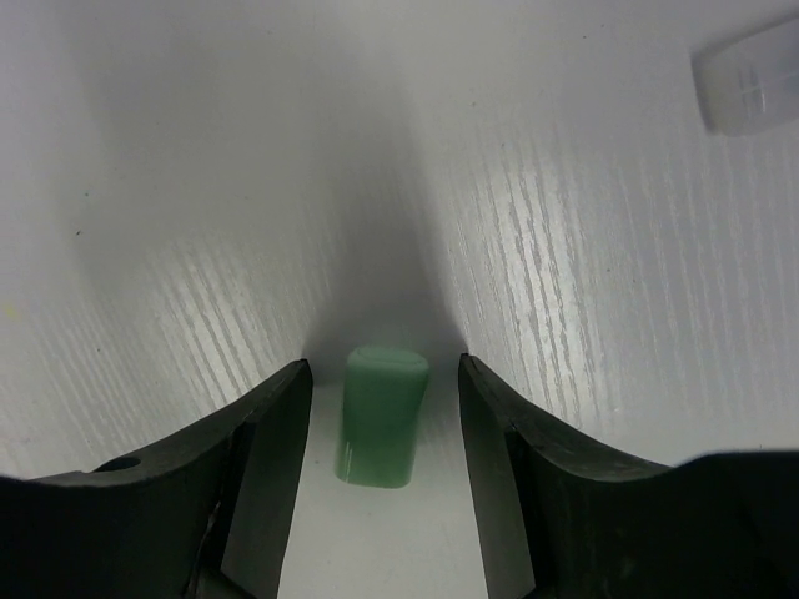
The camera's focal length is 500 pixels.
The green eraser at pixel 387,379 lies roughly 0.6 in from the fingertips.
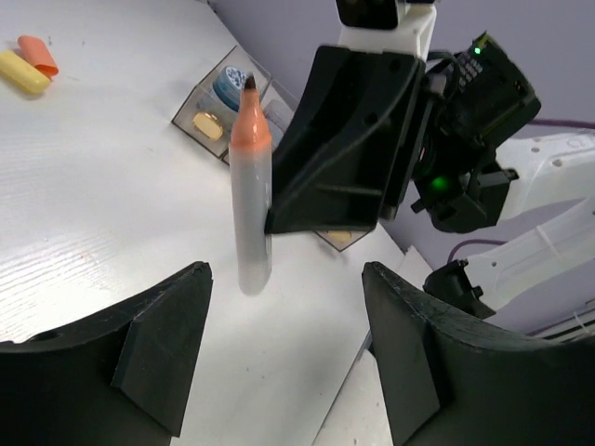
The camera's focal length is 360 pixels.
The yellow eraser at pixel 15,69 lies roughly 13.7 in from the fingertips.
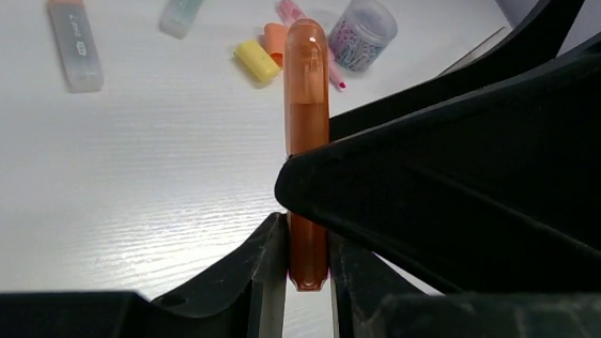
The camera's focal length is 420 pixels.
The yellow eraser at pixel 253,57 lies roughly 10.4 in from the fingertips.
